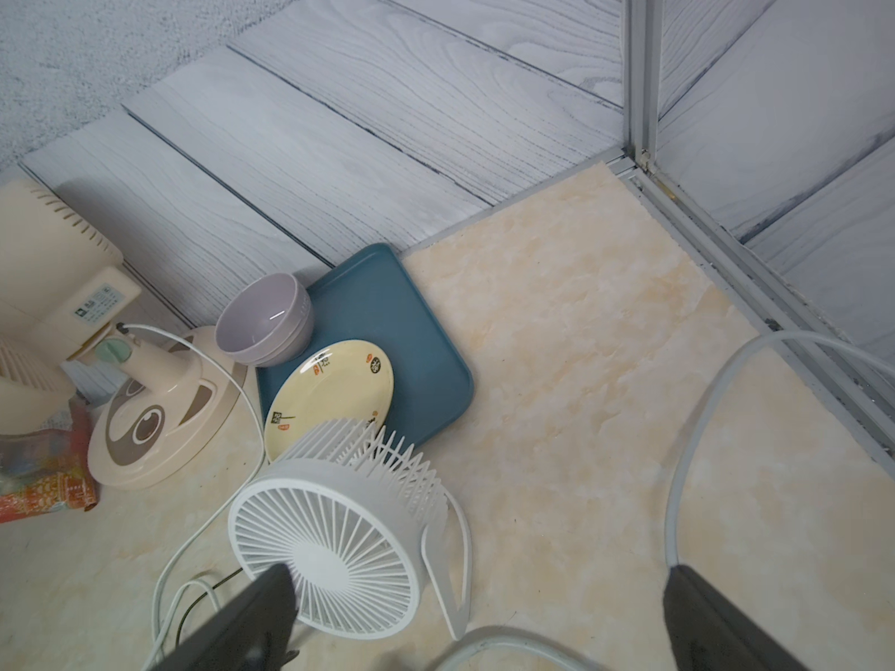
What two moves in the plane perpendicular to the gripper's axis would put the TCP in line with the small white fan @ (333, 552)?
8.8 cm to the left, 10.8 cm down

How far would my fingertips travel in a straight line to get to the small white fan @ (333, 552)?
around 16.2 cm

